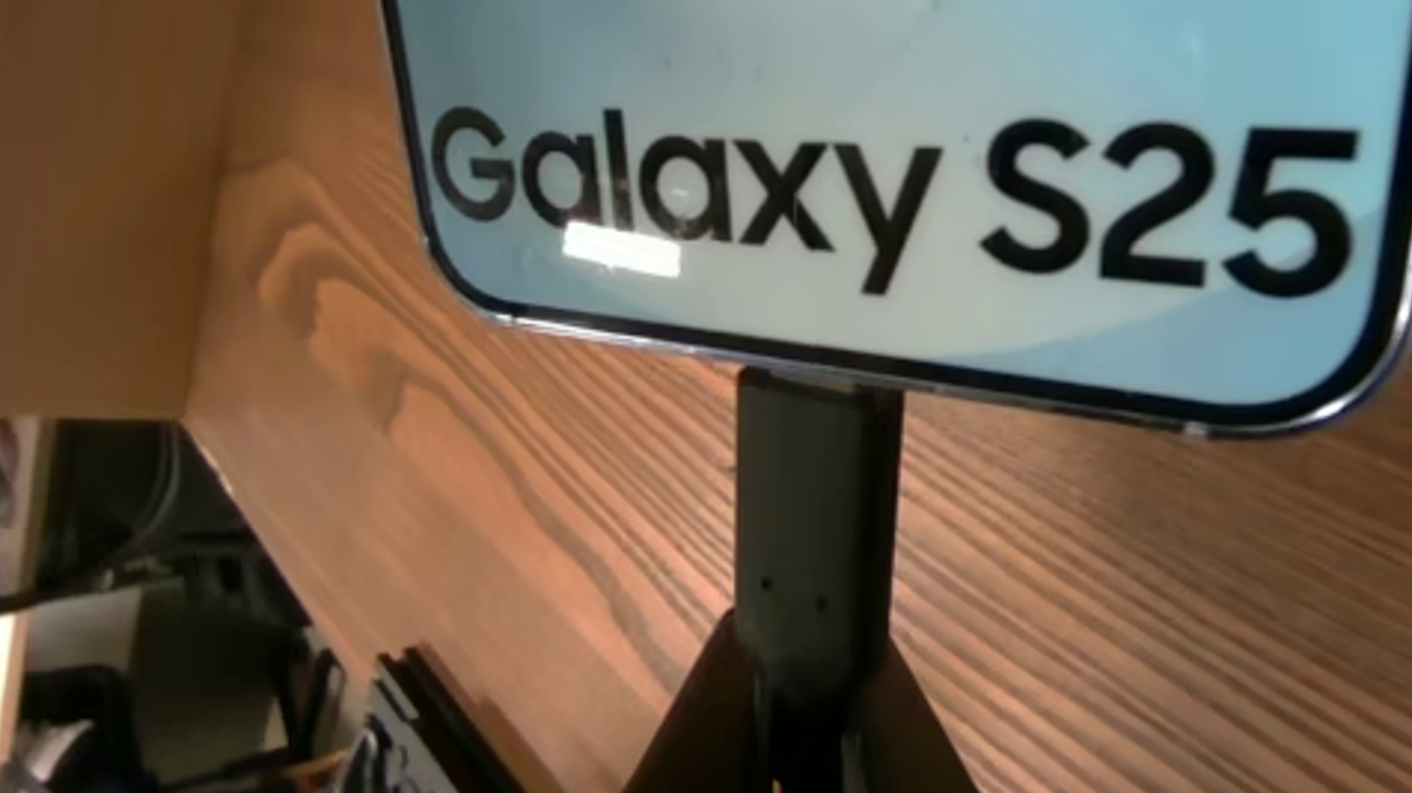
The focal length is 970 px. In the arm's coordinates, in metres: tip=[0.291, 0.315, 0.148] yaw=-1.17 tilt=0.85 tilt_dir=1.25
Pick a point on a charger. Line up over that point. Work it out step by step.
Charger: at (815, 497)
Spot straight below the gripper: (1270, 506)
Gap right in the picture ≈ 0.015 m (measured parallel to the ground, though from here the point appears left of the landing spot)
Gap up in the picture ≈ 0.018 m
Picture right, in the arm's axes = (cos(yaw), sin(yaw)) = (cos(-1.17), sin(-1.17)) = (0.390, -0.921)
Picture up, in the arm's axes = (-sin(yaw), cos(yaw)) = (0.921, 0.390)
Move = gap right × picture right + gap up × picture up = 0.015 × (0.390, -0.921) + 0.018 × (0.921, 0.390) = (0.022, -0.007) m
Target = tip + move = (0.291, 0.315) + (0.022, -0.007) = (0.313, 0.308) m
Length of the move = √(0.022² + (-0.007)²) = 0.023 m
Lined up to begin with (within 0.02 m)? 0.023 ≥ 0.02, so no
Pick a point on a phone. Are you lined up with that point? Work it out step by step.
Phone: at (905, 66)
Spot straight below the gripper: (1270, 506)
Gap right in the picture ≈ 0.032 m (measured parallel to the ground, though from here the point appears left of the landing spot)
Gap up in the picture ≈ 0.045 m
Picture right, in the arm's axes = (cos(yaw), sin(yaw)) = (cos(-1.17), sin(-1.17)) = (0.390, -0.921)
Picture up, in the arm's axes = (-sin(yaw), cos(yaw)) = (0.921, 0.390)
Move = gap right × picture right + gap up × picture up = 0.032 × (0.390, -0.921) + 0.045 × (0.921, 0.390) = (0.054, -0.012) m
Target = tip + move = (0.291, 0.315) + (0.054, -0.012) = (0.345, 0.303) m
Length of the move = √(0.054² + (-0.012)²) = 0.055 m
Lined up (within 0.02 m)? 0.055 ≥ 0.02, so no
